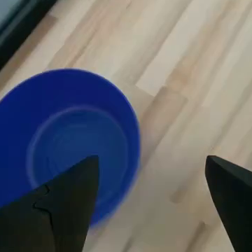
does the gripper's pointing line pass within 4.4 cm of the dark blue bowl seen at 59,140
Answer:
nope
The dark blue bowl seen at 59,140 — how far ahead of the fingertips along the approach axis? Tell me briefly.
Answer:
Something like 8.4 cm.
